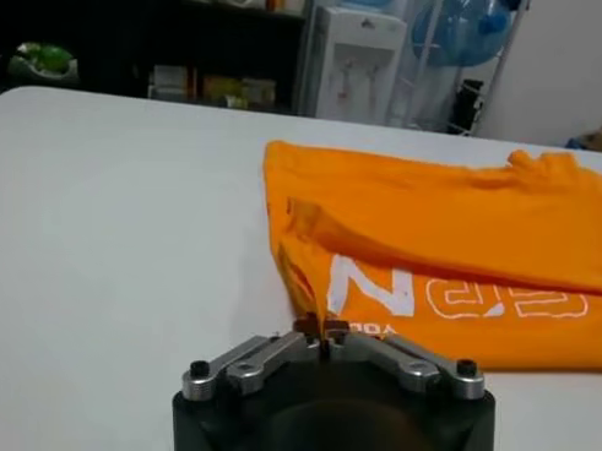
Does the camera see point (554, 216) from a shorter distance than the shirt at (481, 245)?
No.
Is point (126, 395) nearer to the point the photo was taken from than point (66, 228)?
Yes.
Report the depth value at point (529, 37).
Depth: 1928 millimetres.
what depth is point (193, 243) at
290 millimetres, roughly.
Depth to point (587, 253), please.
349 millimetres, roughly.
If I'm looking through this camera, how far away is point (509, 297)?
Its depth is about 285 millimetres.
